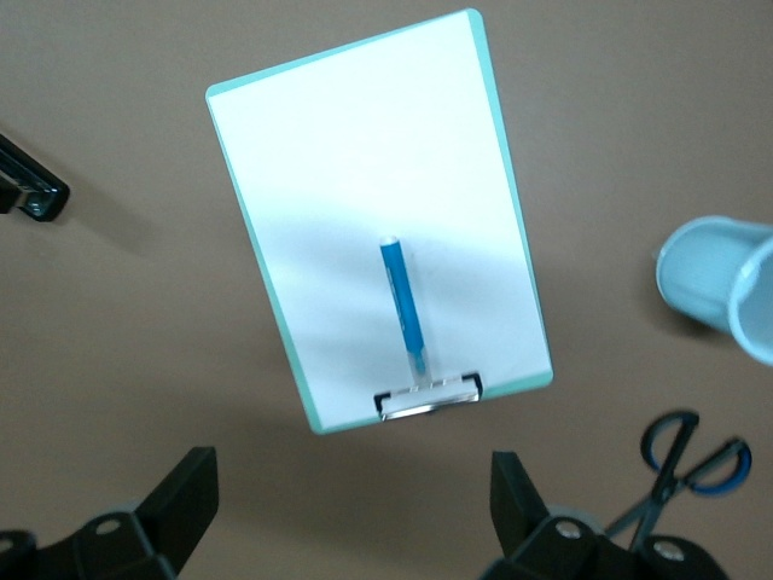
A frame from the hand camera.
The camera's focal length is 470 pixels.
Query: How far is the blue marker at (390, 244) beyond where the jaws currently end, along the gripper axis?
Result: 223 mm
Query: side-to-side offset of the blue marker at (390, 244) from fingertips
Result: 14 mm right
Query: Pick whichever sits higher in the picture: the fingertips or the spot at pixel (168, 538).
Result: the fingertips
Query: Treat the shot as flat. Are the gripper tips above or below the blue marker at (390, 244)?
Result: below
